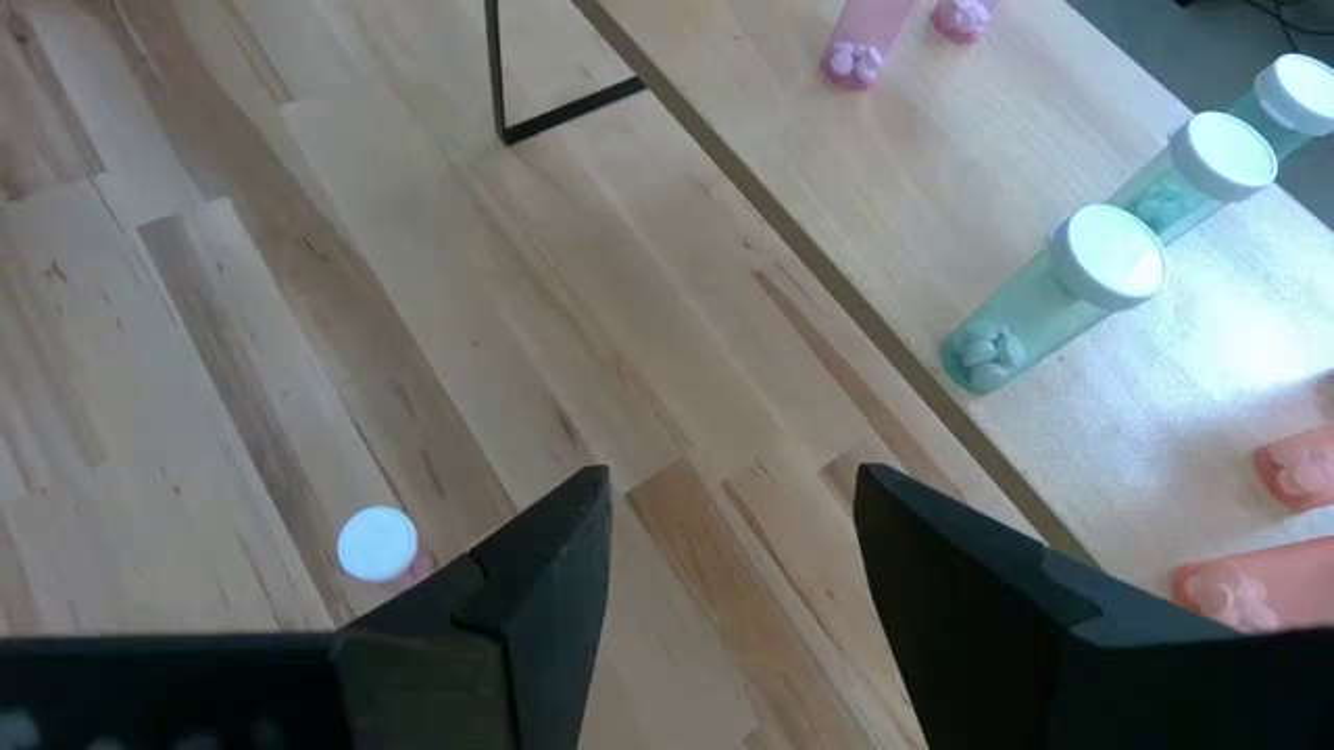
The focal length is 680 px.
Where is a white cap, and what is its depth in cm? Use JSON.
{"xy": [1105, 242], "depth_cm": 15.6}
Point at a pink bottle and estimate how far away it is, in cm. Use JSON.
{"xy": [855, 30], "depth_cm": 26.1}
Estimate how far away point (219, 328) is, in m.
0.322
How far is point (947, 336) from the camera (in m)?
0.213
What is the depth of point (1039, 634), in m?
0.061
